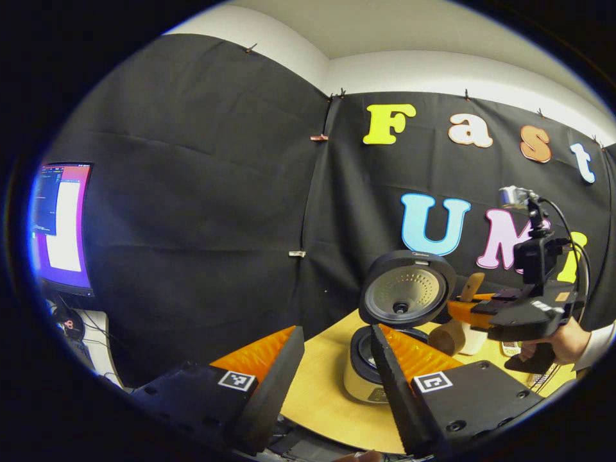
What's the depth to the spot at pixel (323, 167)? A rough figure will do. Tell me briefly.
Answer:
The spot at pixel (323, 167) has a depth from the camera of 114 centimeters.
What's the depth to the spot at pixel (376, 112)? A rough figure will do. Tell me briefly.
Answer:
The spot at pixel (376, 112) has a depth from the camera of 98 centimeters.
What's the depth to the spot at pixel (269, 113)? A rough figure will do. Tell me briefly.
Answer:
The spot at pixel (269, 113) has a depth from the camera of 82 centimeters.
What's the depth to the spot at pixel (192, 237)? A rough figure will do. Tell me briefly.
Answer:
The spot at pixel (192, 237) has a depth from the camera of 67 centimeters.
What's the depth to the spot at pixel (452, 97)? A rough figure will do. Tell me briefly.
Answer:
The spot at pixel (452, 97) has a depth from the camera of 71 centimeters.
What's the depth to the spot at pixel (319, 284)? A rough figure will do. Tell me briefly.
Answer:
The spot at pixel (319, 284) has a depth from the camera of 114 centimeters.
